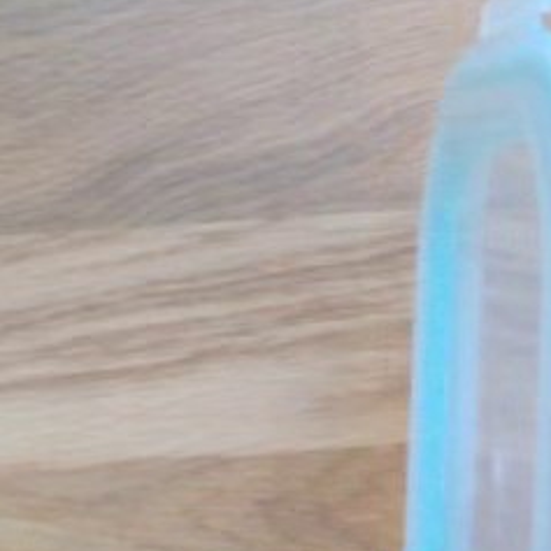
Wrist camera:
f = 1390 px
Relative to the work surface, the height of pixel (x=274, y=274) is 0 millimeters.
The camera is 301 millimeters above the work surface.
